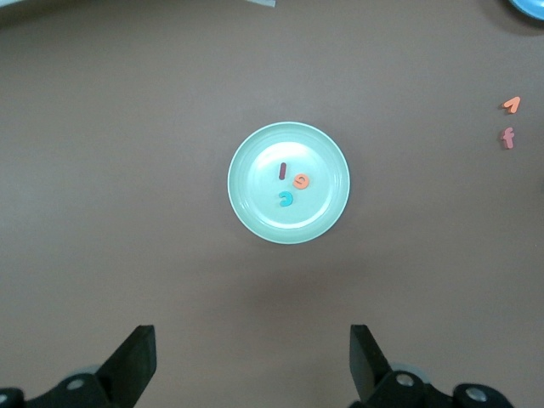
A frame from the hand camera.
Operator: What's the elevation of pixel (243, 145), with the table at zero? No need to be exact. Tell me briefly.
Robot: Relative to the table, the height of pixel (243, 145) is 0.02 meters.
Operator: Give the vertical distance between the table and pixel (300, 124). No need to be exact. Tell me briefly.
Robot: Relative to the table, the height of pixel (300, 124) is 0.03 meters.
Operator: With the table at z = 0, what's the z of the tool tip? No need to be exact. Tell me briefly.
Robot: The fingertips are 0.40 meters off the table.
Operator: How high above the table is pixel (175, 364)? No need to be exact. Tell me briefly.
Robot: Pixel (175, 364) is 0.00 meters above the table.
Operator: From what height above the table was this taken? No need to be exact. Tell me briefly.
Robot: The lens's height over the table is 0.56 meters.
